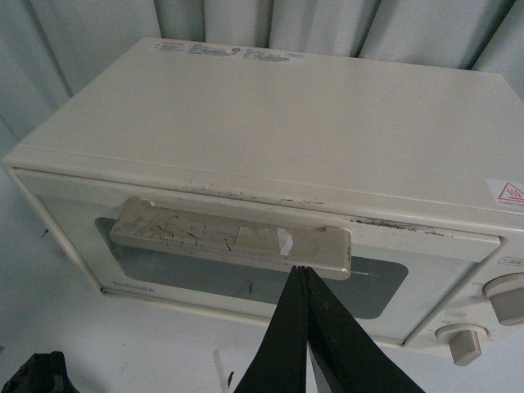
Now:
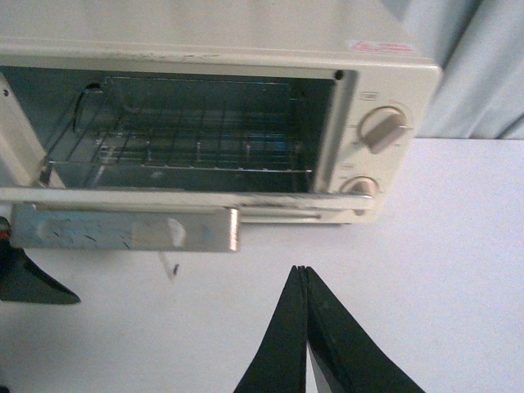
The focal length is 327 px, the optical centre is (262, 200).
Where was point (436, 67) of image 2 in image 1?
out of view
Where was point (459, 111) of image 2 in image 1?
out of view
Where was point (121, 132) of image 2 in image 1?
hidden
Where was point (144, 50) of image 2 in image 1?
[233, 185]
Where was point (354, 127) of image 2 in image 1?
[479, 284]
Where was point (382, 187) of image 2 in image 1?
[492, 337]
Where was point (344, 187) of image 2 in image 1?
[443, 331]
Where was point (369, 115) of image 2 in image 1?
[502, 277]
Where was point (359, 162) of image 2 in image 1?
[473, 313]
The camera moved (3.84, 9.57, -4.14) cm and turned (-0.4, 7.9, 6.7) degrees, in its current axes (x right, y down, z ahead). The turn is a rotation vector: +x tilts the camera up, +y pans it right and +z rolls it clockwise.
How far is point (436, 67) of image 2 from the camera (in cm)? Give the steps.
In image 1: out of view, so can't triangulate
Estimated depth ≈ 22.8 cm
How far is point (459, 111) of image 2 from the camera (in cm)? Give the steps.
In image 1: out of view, so can't triangulate
Estimated depth ≈ 49.3 cm
